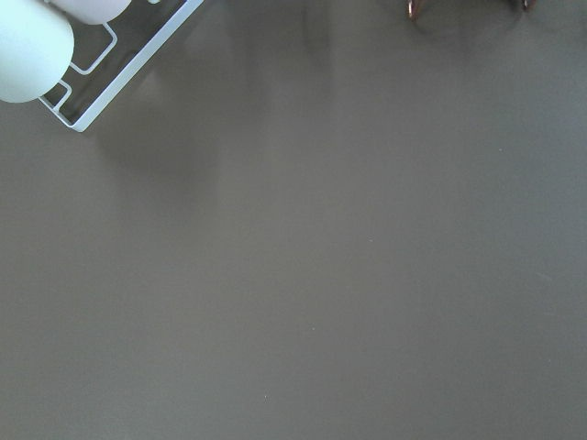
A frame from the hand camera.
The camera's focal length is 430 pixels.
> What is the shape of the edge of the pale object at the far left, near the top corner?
Rounded
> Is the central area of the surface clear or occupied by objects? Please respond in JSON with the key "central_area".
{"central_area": "clear"}
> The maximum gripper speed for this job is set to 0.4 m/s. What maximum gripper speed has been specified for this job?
0.4 m/s
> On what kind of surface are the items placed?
A plain, smooth, dark grey surface
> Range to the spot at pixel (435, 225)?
33.0 cm or so.
